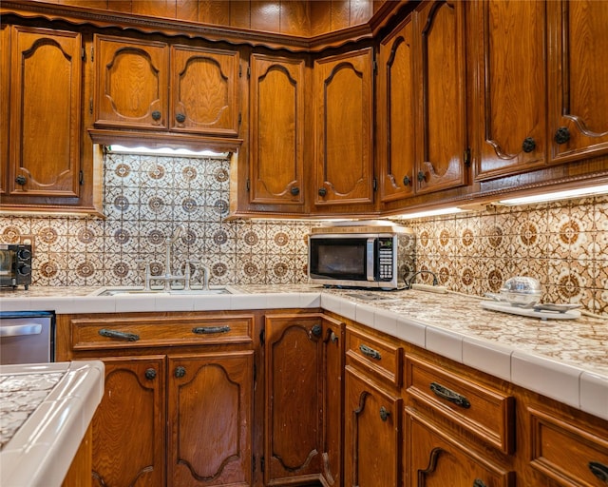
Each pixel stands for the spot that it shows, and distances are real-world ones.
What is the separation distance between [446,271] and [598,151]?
1073mm

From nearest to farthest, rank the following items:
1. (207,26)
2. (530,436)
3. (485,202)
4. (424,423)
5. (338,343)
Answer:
1. (530,436)
2. (424,423)
3. (485,202)
4. (338,343)
5. (207,26)

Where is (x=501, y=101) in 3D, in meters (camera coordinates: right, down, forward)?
(0.63, -0.45, 1.33)

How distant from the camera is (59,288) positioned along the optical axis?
7.08ft

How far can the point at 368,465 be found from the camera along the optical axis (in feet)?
5.04

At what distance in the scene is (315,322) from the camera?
2.01m

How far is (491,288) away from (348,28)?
57.7 inches

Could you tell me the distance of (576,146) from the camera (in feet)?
3.57

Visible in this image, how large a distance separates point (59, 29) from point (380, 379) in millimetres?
2153

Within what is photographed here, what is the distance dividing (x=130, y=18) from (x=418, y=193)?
64.0 inches

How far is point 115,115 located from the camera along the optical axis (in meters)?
2.05

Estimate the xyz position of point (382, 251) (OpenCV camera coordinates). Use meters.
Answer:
(0.38, 0.04, 2.04)

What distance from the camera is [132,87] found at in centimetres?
209

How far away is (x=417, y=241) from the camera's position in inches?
91.0

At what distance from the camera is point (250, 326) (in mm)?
1938

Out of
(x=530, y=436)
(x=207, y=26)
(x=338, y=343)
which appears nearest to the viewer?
(x=530, y=436)

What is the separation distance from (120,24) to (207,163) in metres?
0.80

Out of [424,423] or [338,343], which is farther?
[338,343]

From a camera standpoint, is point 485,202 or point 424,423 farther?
point 485,202

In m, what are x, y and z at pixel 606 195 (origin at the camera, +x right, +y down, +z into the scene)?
(0.92, -0.15, 1.28)

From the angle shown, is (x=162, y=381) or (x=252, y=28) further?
(x=252, y=28)

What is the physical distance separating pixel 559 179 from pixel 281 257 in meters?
1.64

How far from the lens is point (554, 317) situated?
1250 mm
